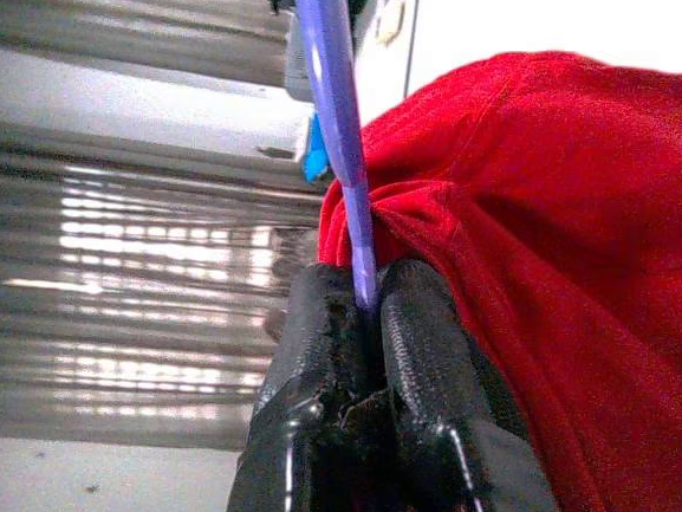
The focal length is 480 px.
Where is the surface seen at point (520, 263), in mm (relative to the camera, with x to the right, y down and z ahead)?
(44, 2, 117)

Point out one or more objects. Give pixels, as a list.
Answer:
- hanger (335, 117)

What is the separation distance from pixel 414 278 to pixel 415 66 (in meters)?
0.543

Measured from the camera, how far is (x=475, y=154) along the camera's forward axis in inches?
4.60

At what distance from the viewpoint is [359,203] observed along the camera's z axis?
6.8 cm

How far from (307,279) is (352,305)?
0.010 metres

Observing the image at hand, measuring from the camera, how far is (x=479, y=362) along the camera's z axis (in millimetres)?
64

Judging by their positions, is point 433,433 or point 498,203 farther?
point 498,203

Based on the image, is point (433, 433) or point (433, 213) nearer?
point (433, 433)

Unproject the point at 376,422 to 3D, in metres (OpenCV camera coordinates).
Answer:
(0.005, 0.022, 0.062)

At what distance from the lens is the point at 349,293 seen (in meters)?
0.080

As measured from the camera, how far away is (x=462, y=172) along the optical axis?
0.385 ft

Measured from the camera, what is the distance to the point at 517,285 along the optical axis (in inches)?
4.59

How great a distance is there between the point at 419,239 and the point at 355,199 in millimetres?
32

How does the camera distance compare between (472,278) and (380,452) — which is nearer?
(380,452)

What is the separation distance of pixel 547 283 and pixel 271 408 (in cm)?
8.2

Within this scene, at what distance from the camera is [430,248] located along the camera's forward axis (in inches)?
3.85

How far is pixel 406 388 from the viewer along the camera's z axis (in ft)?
0.200
